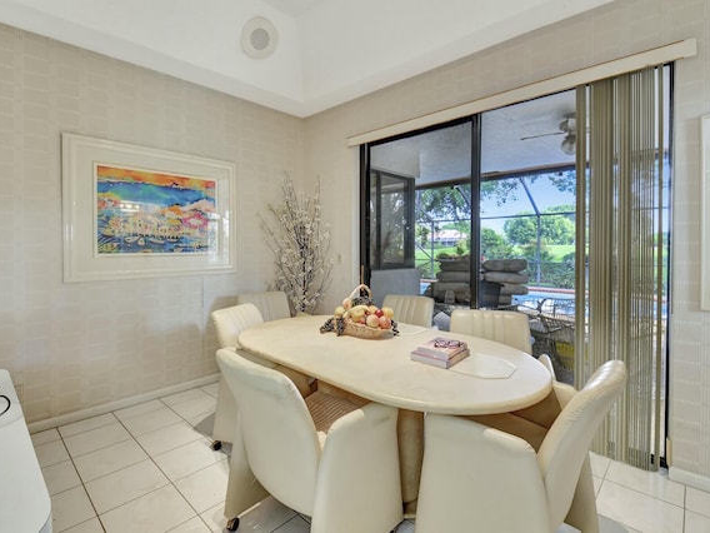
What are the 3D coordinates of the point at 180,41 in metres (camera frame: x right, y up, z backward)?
(-1.33, 1.71, -2.82)

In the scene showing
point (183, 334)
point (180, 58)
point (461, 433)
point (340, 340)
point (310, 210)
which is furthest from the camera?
point (310, 210)

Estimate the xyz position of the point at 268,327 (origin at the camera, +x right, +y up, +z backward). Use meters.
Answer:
(-0.60, -0.42, -2.55)

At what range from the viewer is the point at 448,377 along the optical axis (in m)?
1.61

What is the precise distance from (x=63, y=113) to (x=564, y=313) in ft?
13.0

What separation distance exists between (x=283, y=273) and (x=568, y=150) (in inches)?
114

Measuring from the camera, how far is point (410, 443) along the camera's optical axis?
5.54ft

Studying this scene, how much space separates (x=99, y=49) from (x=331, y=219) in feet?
7.85

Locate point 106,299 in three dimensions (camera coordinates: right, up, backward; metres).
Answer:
(-1.99, -0.27, -2.96)

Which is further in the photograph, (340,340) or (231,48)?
(231,48)

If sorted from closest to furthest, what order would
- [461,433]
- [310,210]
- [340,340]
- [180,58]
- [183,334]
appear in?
[461,433], [340,340], [180,58], [183,334], [310,210]

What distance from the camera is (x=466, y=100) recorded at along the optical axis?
2.97 metres

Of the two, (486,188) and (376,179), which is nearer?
(486,188)

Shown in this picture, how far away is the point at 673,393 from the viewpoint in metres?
2.15

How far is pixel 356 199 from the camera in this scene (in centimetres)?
394

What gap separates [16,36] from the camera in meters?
2.51

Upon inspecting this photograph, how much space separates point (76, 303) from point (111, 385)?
73cm

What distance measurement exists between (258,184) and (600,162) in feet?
9.93

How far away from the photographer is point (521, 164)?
2.92 meters

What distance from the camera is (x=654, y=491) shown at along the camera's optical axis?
2051 millimetres

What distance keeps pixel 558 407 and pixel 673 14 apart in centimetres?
227

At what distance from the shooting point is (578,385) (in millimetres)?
2451
